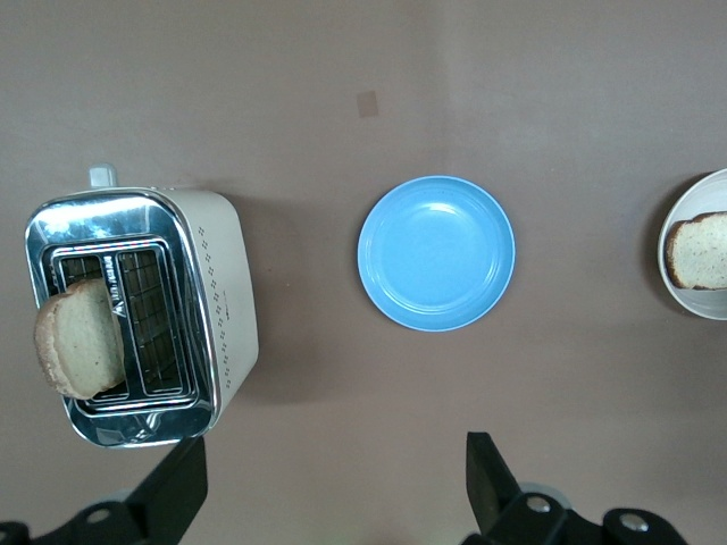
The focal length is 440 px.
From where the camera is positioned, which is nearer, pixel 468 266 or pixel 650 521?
pixel 650 521

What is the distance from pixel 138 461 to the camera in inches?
24.69

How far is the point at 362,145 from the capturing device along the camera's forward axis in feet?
1.806

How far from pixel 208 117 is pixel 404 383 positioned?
0.430m

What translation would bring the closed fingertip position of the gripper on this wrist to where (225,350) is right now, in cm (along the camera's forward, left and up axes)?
(28.1, 13.3, -1.2)

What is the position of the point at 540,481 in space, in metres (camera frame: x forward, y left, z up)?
(0.640, -0.253, -0.300)

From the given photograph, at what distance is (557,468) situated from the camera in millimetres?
636

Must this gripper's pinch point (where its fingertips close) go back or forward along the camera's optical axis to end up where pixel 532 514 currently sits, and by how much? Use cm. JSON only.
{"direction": "back", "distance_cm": 6.4}

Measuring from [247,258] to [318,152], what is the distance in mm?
165

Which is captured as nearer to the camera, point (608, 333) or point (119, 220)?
point (119, 220)

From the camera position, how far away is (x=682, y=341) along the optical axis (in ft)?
1.974

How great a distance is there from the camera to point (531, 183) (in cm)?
56.1

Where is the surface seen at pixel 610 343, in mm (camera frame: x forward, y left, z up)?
(601, -335, -91)

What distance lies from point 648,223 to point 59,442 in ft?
2.828

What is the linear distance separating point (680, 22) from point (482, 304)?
41.5 centimetres

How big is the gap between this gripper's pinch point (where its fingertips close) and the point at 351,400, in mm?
463

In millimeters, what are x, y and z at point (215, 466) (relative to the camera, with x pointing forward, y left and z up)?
(631, 219, -272)

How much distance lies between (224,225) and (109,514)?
416mm

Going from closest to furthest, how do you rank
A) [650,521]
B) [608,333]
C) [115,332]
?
[650,521], [115,332], [608,333]

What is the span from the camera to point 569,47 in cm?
53.2

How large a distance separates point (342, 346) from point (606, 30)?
0.514 metres

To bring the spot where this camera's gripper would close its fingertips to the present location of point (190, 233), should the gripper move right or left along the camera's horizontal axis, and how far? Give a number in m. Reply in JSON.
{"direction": "left", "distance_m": 0.150}

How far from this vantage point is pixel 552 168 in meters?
0.558

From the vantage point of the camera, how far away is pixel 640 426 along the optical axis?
0.625 m

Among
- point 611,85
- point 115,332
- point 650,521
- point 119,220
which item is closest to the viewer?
point 650,521

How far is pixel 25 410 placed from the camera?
61.0 cm
